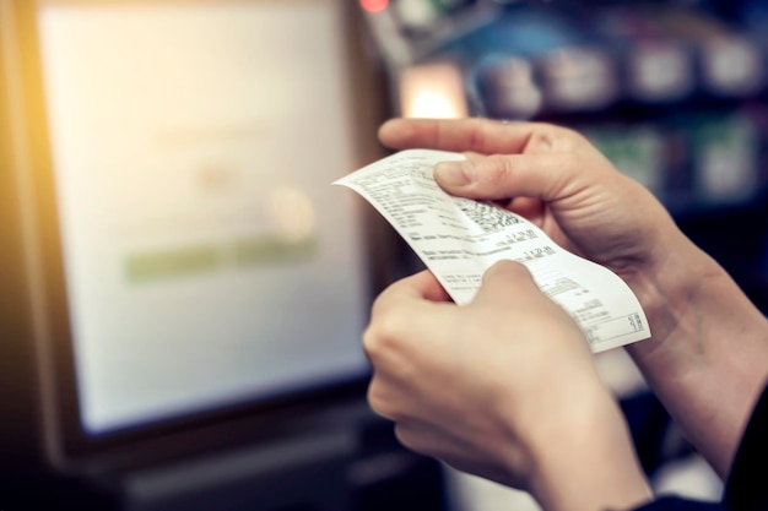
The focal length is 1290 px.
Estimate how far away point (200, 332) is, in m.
0.771
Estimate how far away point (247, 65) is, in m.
0.784
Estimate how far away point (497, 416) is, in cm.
52.2
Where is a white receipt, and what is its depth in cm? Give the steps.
Position in the image: (491, 243)
Endpoints: (353, 172), (648, 333)
Span in pixels = sqrt((648 - 353)^2 + (333 - 172)^2) = 336 px
Real span ≈ 15.5 cm
Distance from the camera = focal length * real span / span in pixels = 1290 * 15.5 / 336 = 59.5 cm
